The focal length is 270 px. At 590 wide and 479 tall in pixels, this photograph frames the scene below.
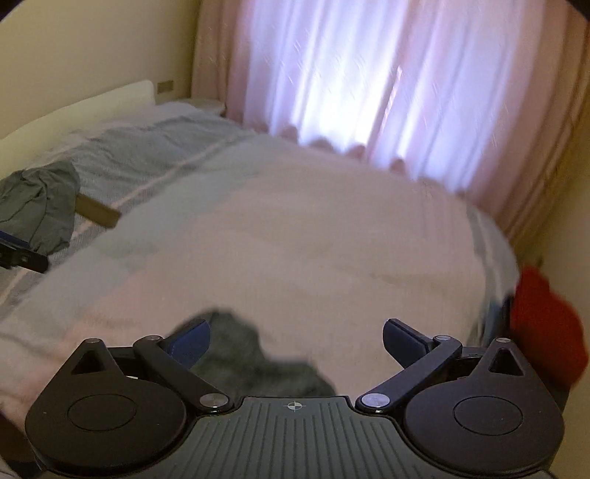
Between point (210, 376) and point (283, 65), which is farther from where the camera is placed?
point (283, 65)

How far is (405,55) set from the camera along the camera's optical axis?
3.867ft

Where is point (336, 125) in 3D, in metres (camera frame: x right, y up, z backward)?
(0.291, 0.824, -1.614)

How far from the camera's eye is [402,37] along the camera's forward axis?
3.669 ft

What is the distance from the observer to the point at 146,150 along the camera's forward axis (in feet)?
2.751

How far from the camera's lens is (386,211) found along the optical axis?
2.950 feet

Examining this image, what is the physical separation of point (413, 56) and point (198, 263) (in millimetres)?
1575

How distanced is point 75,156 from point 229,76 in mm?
1303

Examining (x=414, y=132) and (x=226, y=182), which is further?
(x=414, y=132)

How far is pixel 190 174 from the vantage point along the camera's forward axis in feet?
2.916

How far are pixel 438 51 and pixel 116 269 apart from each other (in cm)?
182.8

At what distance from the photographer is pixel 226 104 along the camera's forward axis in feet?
5.550

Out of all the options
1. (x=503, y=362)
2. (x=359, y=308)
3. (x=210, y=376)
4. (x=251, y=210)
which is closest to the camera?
(x=503, y=362)

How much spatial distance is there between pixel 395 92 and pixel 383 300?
4.397 ft

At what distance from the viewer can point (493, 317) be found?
545mm

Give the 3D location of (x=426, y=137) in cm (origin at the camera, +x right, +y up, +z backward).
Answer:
(83.5, 71.4, -144.5)

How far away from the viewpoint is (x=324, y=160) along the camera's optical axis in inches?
44.65

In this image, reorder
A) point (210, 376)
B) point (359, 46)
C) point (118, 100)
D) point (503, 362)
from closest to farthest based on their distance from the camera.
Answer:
point (503, 362) < point (210, 376) < point (118, 100) < point (359, 46)

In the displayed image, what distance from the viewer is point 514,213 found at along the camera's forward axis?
147.9 centimetres

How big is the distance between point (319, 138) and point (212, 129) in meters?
0.827

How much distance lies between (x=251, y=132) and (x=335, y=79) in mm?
698

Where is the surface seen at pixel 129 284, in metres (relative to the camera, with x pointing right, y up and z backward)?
(-0.349, -0.066, -0.519)

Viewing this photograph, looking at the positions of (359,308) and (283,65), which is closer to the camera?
(359,308)
